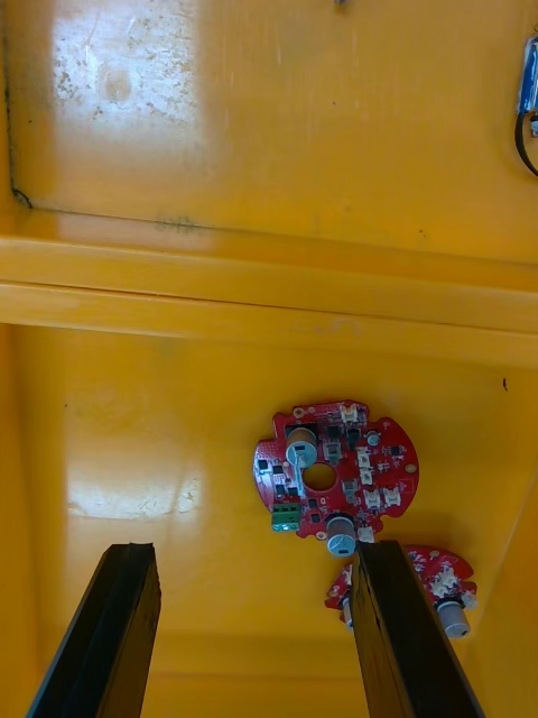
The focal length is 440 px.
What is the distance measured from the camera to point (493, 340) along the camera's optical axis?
166 mm

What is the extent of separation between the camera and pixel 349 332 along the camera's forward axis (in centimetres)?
16.3

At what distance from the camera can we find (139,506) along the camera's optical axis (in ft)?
0.859

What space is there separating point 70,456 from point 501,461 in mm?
252

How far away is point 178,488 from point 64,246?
0.161m

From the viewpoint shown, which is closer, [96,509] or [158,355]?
[158,355]

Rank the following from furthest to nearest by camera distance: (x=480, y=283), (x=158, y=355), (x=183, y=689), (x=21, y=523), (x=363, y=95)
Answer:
(x=183, y=689) → (x=21, y=523) → (x=158, y=355) → (x=363, y=95) → (x=480, y=283)

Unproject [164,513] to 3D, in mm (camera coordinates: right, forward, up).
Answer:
(-57, 264, -99)

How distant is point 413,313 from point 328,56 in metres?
0.120

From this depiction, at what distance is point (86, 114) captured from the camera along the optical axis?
0.633 feet

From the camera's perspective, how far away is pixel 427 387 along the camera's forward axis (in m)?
0.242

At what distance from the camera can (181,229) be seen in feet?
0.679

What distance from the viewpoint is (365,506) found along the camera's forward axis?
25.3 cm

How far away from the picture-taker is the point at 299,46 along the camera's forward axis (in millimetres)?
187

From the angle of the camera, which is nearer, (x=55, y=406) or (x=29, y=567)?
(x=55, y=406)

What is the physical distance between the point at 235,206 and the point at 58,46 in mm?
99

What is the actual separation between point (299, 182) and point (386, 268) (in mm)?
63

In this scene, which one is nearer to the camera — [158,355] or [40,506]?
[158,355]

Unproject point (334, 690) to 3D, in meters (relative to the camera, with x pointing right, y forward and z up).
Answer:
(0.055, 0.315, -0.248)

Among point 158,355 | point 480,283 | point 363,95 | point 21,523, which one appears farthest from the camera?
point 21,523

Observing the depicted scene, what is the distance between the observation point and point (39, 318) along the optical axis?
15.8cm

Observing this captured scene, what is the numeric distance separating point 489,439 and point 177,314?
20.1 cm

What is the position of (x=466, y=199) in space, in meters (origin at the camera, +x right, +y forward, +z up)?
(0.101, 0.211, 0.072)
